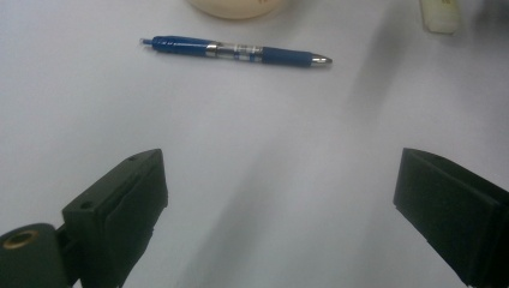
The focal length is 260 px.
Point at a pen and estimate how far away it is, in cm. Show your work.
Position in the image: (171, 45)
Edge pixels: (140, 40), (331, 62)
Apparent size = sqrt((331 - 140)**2 + (62 - 40)**2) = 192 px
Real size ~ 15.0 cm
Distance from the camera = focal length * real size / apparent size = 260 * 15.0 / 192 = 20.3 cm
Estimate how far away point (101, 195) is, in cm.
6.3
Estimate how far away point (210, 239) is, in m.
0.153
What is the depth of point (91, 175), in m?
0.166
